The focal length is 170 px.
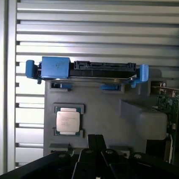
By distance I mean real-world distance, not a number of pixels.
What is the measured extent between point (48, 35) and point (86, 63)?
18.8 centimetres

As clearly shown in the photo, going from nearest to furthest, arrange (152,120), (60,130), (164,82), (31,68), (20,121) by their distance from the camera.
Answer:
1. (31,68)
2. (152,120)
3. (164,82)
4. (60,130)
5. (20,121)

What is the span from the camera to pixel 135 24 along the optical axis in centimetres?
31.7

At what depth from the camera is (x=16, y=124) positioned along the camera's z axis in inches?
12.55

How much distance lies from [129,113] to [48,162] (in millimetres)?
174

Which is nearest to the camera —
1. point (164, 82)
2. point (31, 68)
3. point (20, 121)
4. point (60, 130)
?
point (31, 68)

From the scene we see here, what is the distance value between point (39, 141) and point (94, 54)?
0.202 metres

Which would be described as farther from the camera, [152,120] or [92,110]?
[92,110]

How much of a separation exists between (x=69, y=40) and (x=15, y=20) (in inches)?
4.34

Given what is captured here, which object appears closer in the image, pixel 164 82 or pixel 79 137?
pixel 164 82

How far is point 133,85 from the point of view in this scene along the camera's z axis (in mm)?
187

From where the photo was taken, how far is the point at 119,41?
0.318 metres

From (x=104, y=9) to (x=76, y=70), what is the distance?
207mm

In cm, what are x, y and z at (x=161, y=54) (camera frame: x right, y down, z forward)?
(13.5, -6.6, 32.0)

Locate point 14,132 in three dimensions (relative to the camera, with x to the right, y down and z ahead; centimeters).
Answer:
(-14.9, 8.5, 31.8)

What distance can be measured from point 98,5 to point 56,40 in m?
0.103

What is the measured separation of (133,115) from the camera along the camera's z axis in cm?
21.6

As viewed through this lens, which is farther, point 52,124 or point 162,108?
point 52,124

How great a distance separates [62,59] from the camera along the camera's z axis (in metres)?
0.156

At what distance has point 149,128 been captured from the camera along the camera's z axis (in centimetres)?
17.6

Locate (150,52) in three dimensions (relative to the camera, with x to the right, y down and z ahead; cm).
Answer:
(11.4, -6.9, 32.0)

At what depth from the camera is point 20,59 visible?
315mm

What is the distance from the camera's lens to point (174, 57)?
32.2 cm
